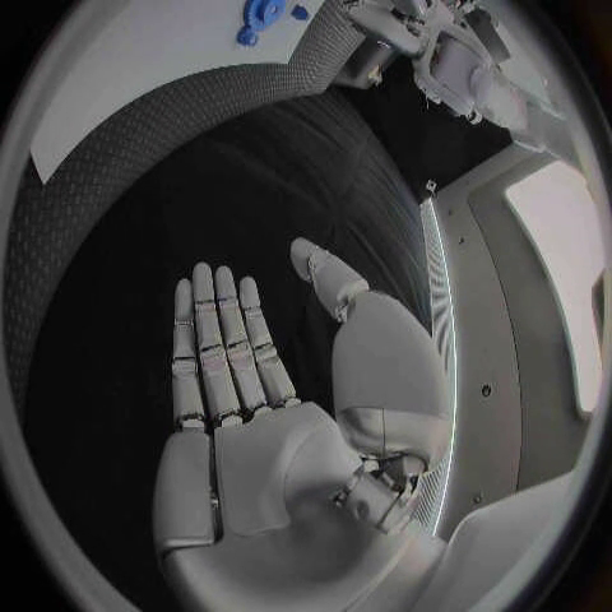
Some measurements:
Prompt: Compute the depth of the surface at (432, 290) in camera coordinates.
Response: Its depth is about 179.4 cm.

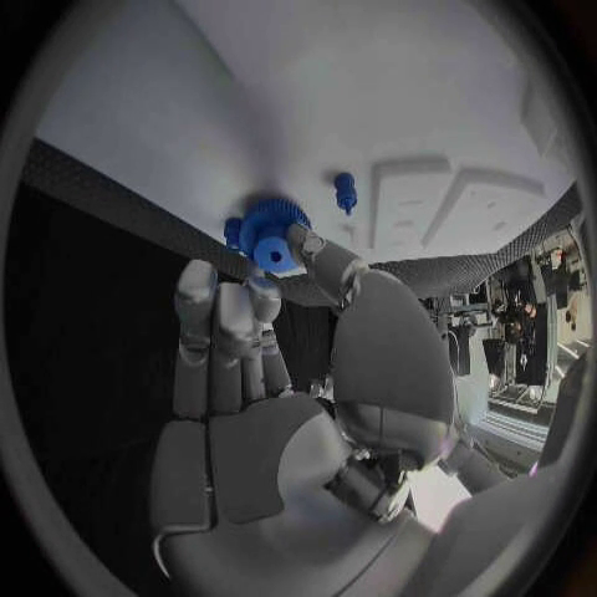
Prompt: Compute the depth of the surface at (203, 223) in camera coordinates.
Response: Its depth is about 14.5 cm.

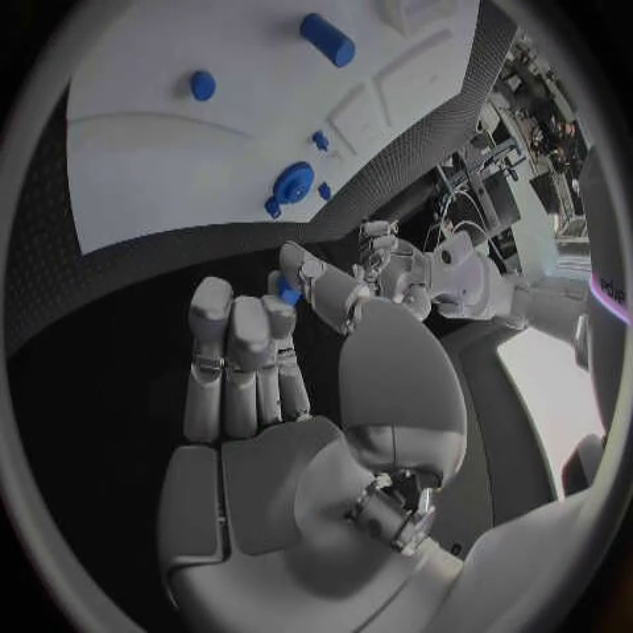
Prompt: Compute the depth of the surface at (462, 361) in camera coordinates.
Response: Its depth is about 200.0 cm.

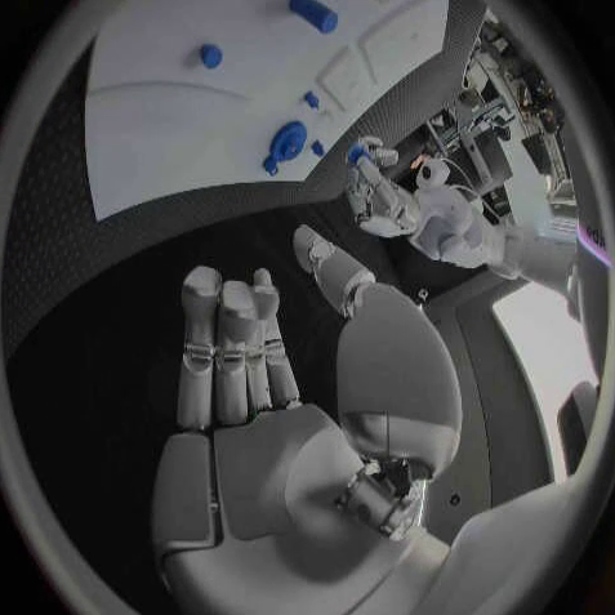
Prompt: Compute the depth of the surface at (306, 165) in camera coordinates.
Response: Its depth is about 32.6 cm.

